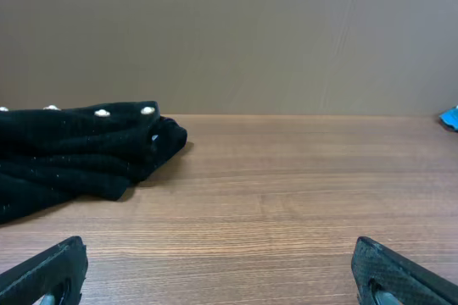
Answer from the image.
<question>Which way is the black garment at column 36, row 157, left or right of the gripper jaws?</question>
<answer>left</answer>
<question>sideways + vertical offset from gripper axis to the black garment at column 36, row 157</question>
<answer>left: 9.2 inches, then down: 3.2 inches</answer>
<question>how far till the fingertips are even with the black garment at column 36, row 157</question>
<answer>9.2 inches</answer>
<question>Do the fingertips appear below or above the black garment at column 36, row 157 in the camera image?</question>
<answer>below</answer>
